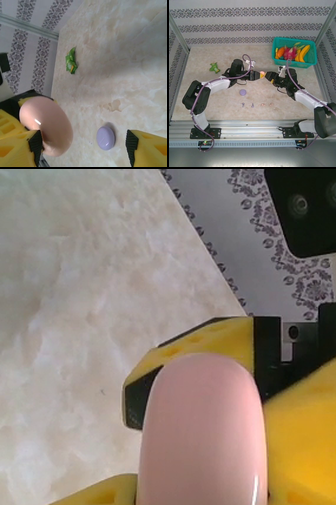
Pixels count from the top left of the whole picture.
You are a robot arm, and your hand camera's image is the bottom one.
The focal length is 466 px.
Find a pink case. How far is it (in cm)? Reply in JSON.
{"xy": [201, 483], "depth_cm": 6.5}
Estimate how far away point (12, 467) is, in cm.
25.7
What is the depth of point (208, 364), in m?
0.078
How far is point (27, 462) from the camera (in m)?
0.266
